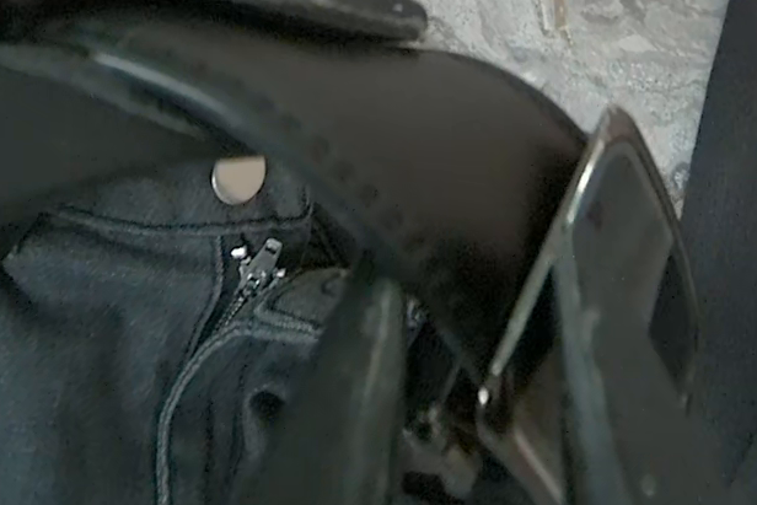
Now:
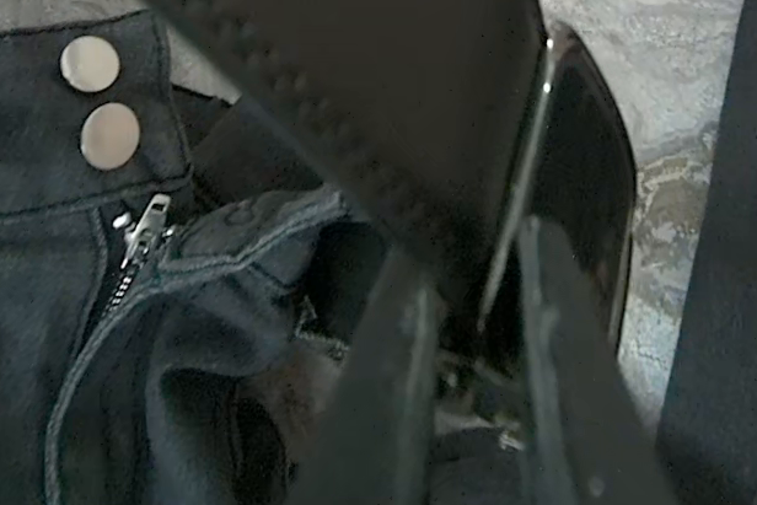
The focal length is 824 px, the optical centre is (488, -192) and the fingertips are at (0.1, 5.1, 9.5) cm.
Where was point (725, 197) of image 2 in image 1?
[694, 234]
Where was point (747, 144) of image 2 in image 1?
[715, 187]
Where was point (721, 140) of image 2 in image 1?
[691, 181]
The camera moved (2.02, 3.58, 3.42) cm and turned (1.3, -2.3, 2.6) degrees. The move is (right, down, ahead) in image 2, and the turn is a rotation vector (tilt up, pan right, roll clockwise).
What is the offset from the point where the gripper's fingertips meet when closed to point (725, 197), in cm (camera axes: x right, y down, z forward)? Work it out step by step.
Match in image 1: (694, 234)
Lens distortion: small, but non-square pixels can throw off triangulation
Depth by eye ≈ 31.0 cm
Right of the camera ≈ 9.0 cm
Down from the camera ≈ 13.7 cm
From the fingertips = (right, down, depth) - fingertips = (9.0, 13.7, 31.0) - (0.1, 5.1, 9.5) = (8.9, 8.6, 21.5) cm
Between the fingers? no
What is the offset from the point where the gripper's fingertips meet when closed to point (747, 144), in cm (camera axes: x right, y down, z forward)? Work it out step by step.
Match in image 1: (715, 187)
Lens distortion: small, but non-square pixels can throw off triangulation
Depth by eye ≈ 32.0 cm
Right of the camera ≈ 10.1 cm
Down from the camera ≈ 12.2 cm
From the fingertips = (right, down, depth) - fingertips = (10.1, 12.2, 32.0) - (0.1, 5.1, 9.5) = (10.0, 7.1, 22.5) cm
Between the fingers? no
